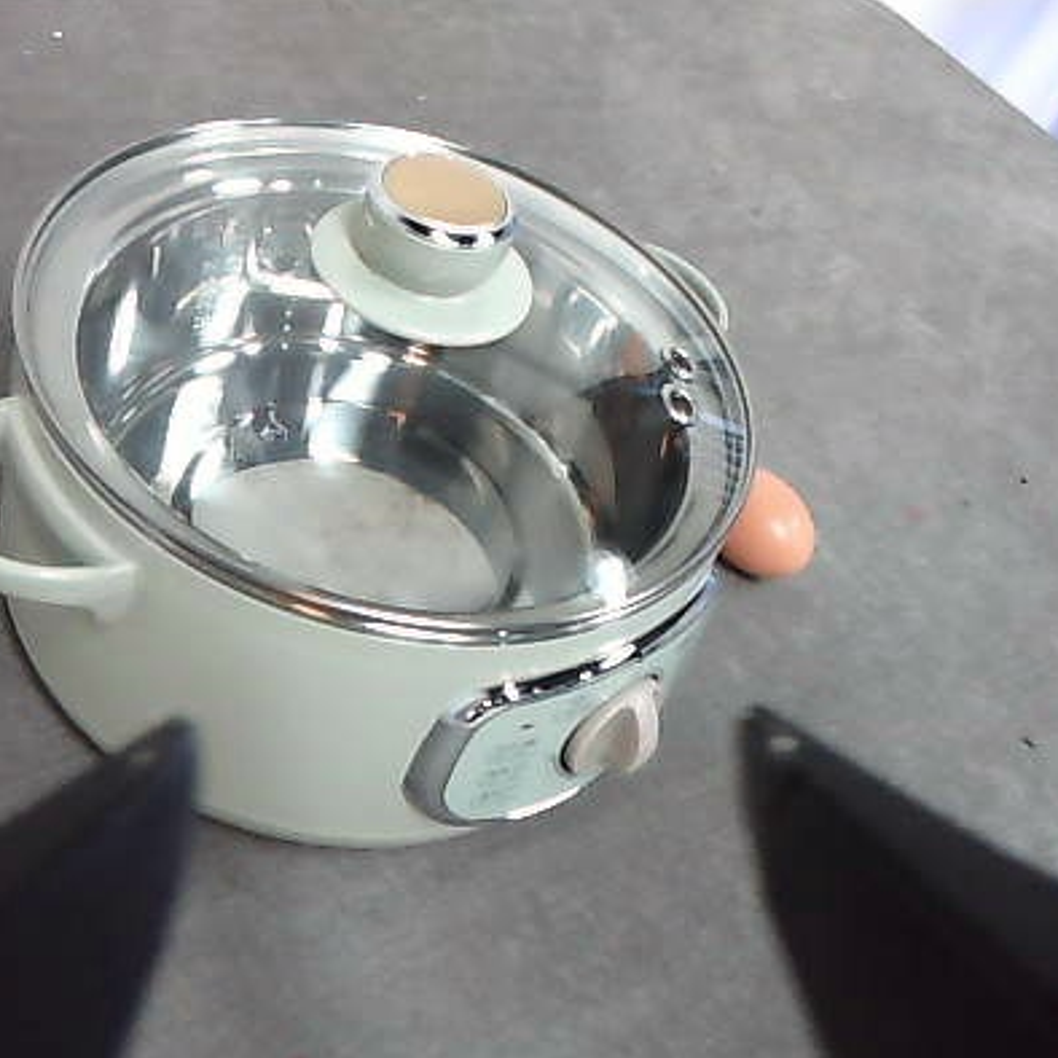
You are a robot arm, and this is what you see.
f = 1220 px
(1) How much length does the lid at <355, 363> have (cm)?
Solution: About 23.2 centimeters.
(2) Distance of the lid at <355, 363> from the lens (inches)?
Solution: About 18.8 inches.
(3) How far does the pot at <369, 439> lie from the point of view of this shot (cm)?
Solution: About 50.0 centimeters.
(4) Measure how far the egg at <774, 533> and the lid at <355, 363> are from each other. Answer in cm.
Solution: About 20.3 centimeters.
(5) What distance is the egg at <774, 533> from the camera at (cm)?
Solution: About 54.1 centimeters.
